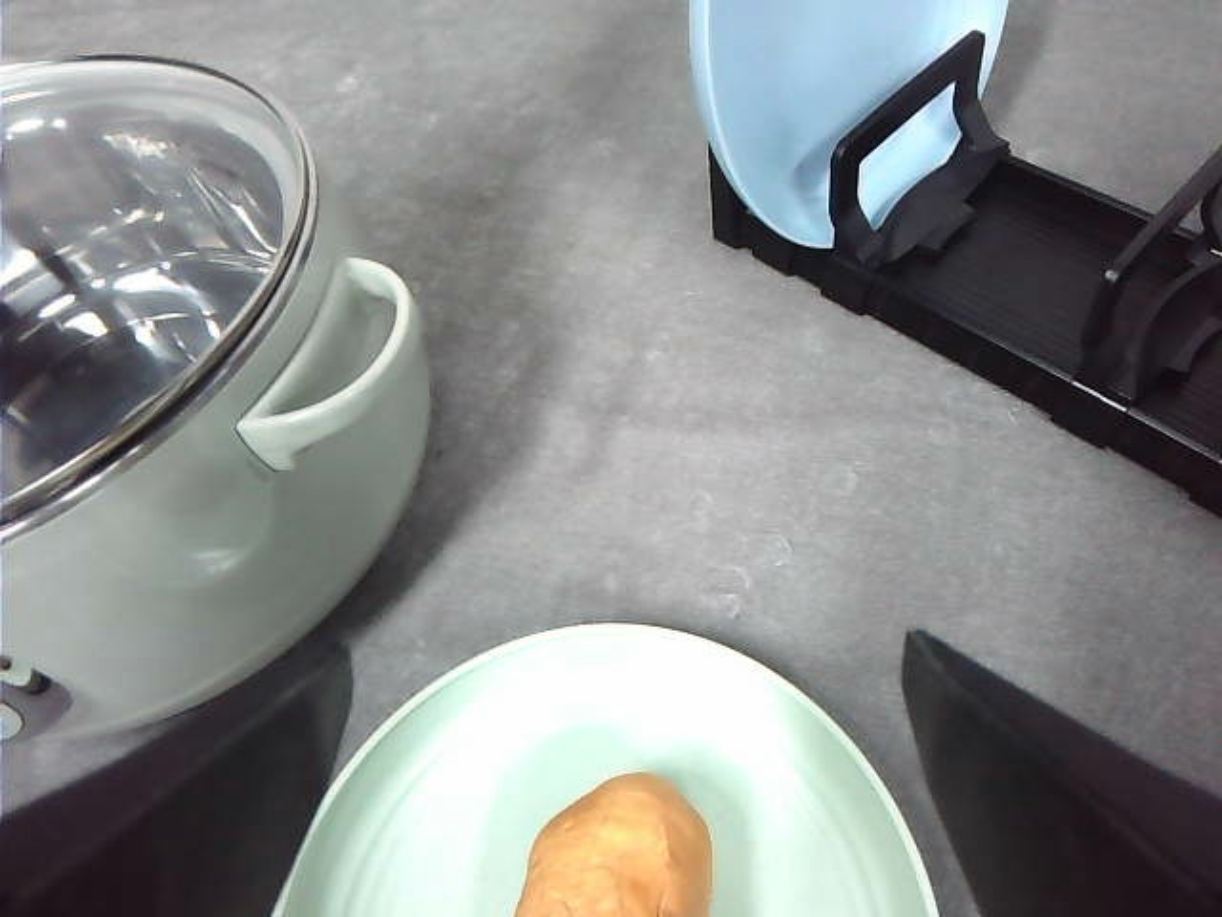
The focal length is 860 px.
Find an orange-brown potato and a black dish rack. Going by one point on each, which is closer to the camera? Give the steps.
Orange-brown potato: pixel (625, 851), depth ≈ 23.6 cm
Black dish rack: pixel (1072, 297), depth ≈ 38.7 cm
Compare the depths: 23.6 < 38.7
Closer: orange-brown potato
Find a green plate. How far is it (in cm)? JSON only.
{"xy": [426, 826], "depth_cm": 29.3}
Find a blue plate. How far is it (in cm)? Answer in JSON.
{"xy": [791, 71], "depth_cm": 37.3}
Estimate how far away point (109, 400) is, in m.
0.385
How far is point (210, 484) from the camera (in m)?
0.256
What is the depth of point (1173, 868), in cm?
7.2
